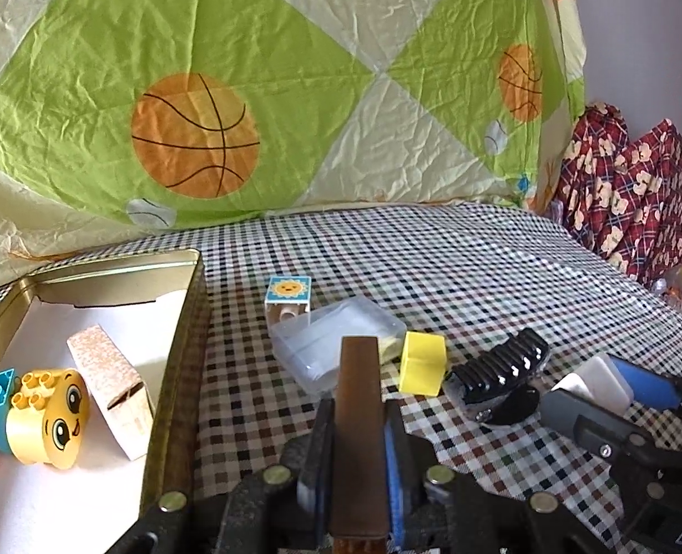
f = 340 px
Measured from the camera, pixel (617, 319) is 0.290 m away.
Out of pixel (220, 329) and pixel (311, 485), closest to the camera is pixel (311, 485).
Between pixel (310, 490) and pixel (523, 278), the one closer to the camera is pixel (310, 490).
Of pixel (162, 306) and pixel (135, 228), the one farther from the camera is pixel (135, 228).
A string stretched from pixel (220, 329) to pixel (135, 228) would measure 0.249 m.
